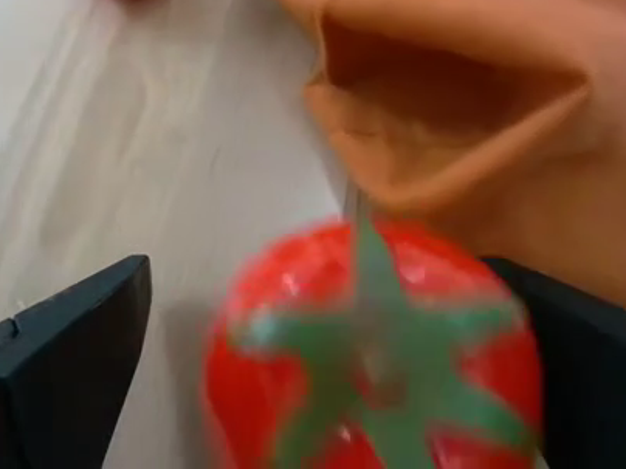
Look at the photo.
1. What's the left-right and up-down distance between where the gripper is pointing and the red tomato?
left by 0.3 in, then up by 0.6 in
2. Is the green calyx within a radius of 0.6 in around the gripper fingertips?
no
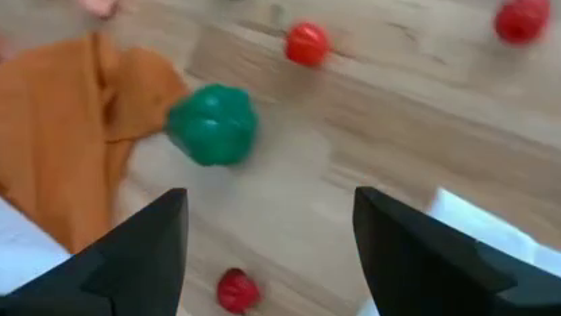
3. What's the left-right and up-down distance between where the gripper is pointing and the red ball seen at (x=525, y=10)?
right by 4.9 in, then up by 1.5 in
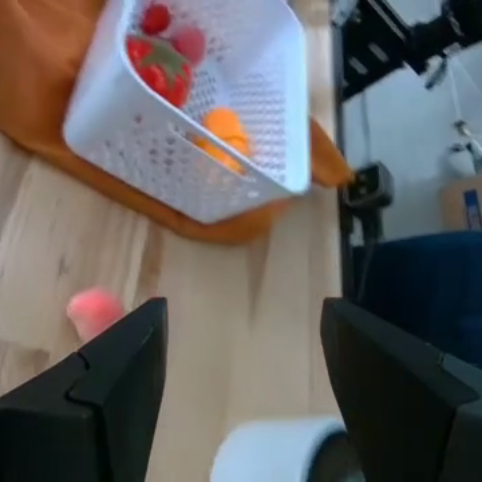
4. What's the left-right and up-down distance between where the gripper is pointing and the red toy tomato seen at (x=161, y=66)?
left by 1.8 in, then up by 2.7 in
